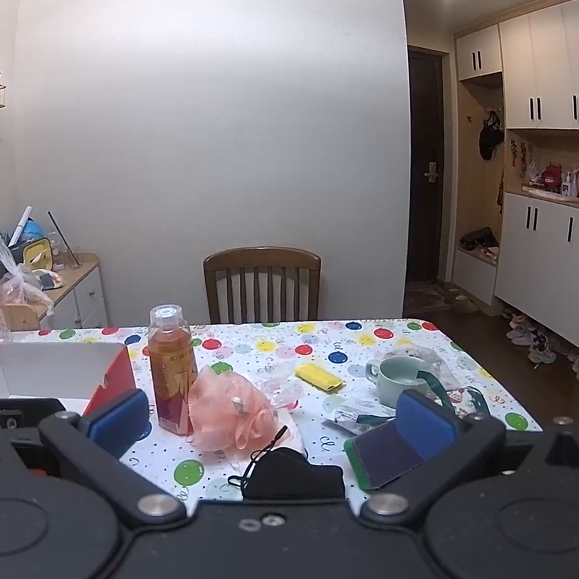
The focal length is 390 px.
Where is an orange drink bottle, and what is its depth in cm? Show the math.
Position in the image: (171, 369)
Edge pixels: (151, 374), (196, 366)
Size in pixels = sqrt((196 - 151)**2 + (374 - 366)**2) = 46 px
Real size ~ 6.3 cm
Distance from the camera = focal length * real size / size in pixels = 390 * 6.3 / 46 = 53.4 cm
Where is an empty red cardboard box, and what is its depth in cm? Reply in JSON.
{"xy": [111, 382], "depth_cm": 50.9}
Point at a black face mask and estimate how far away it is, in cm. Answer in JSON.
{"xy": [292, 474], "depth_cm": 42.7}
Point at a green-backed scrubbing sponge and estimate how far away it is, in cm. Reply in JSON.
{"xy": [383, 453], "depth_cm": 43.2}
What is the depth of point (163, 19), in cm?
116.1
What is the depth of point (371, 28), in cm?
126.2
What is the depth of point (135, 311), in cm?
155.0
